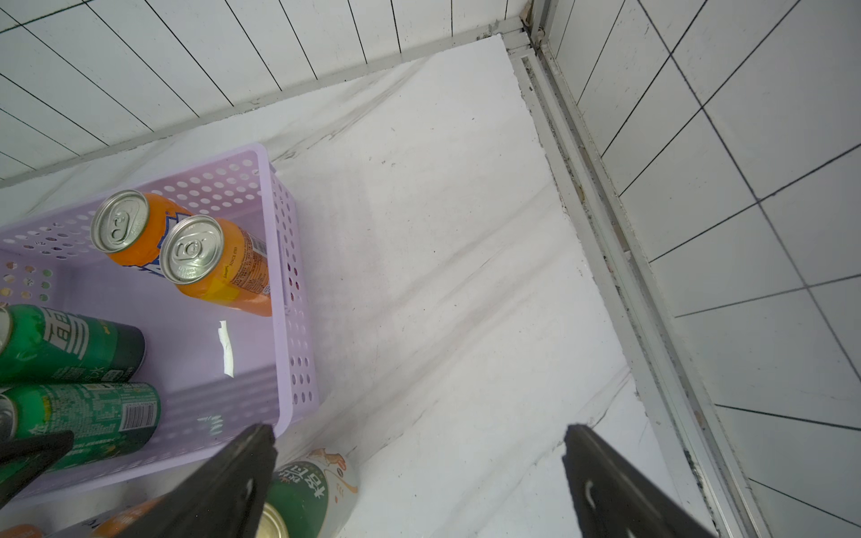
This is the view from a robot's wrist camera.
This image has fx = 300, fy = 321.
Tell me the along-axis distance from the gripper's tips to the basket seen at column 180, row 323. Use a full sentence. To be level with the basket seen at column 180, row 323, the gripper must still advance 0.216m.
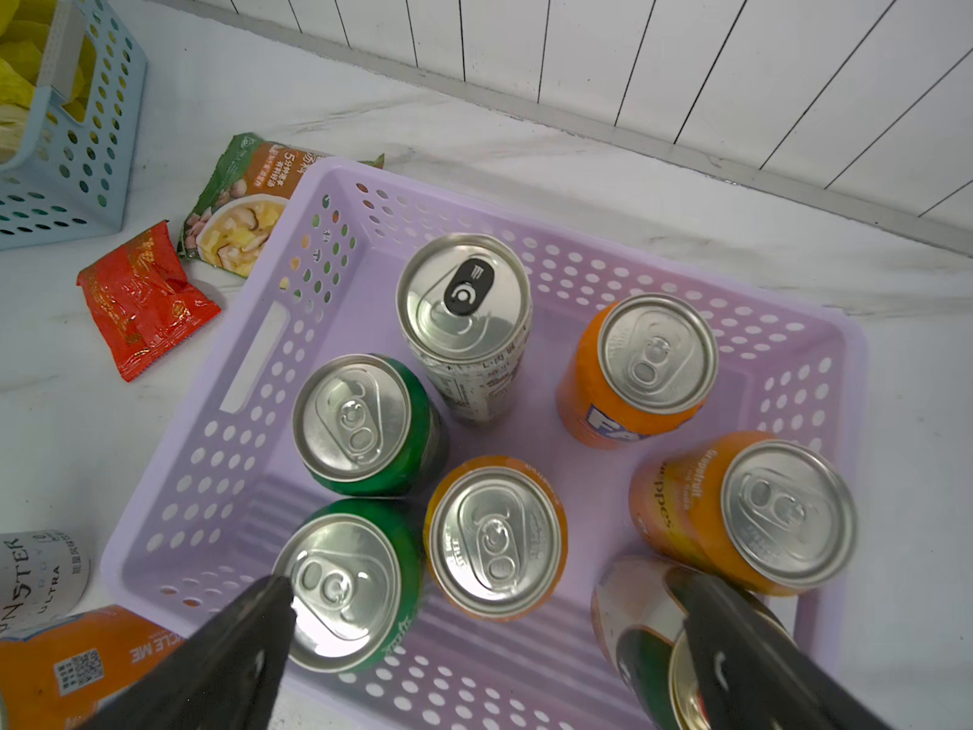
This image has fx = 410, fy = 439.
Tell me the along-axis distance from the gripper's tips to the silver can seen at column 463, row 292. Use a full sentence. To be level with the silver can seen at column 463, row 292, the gripper must still advance 0.102m.
